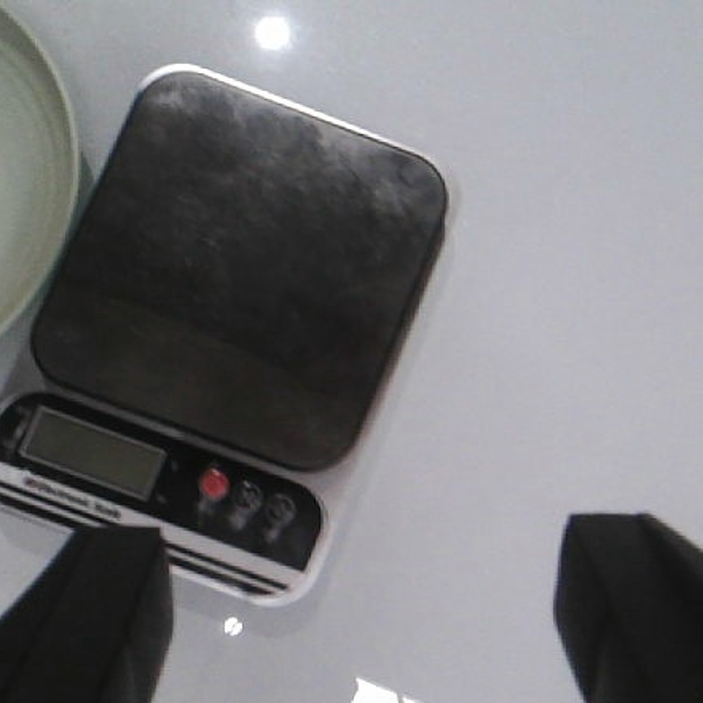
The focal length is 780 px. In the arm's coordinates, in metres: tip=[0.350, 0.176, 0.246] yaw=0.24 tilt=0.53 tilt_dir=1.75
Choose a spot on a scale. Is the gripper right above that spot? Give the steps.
Scale: at (239, 282)
Where the gripper would land: (345, 526)
Error right in the image ≈ -0.041 m
Error up in the image ≈ 0.099 m
Image right, in the arm's axes = (cos(yaw), sin(yaw)) = (cos(0.24), sin(0.24)) = (0.971, 0.238)
Image up, in the arm's axes = (-sin(yaw), cos(yaw)) = (-0.238, 0.971)
Move = error right * image right + error up * image up = -0.041 * (0.971, 0.238) + 0.099 * (-0.238, 0.971) = (-0.063, 0.086) m
New position = tip + move = (0.350, 0.176) + (-0.063, 0.086) = (0.287, 0.262) m
Length of the move = sqrt((-0.063)^2 + 0.086^2) = 0.107 m
Lined up (within 0.02 m)? 0.107 >= 0.02, so no
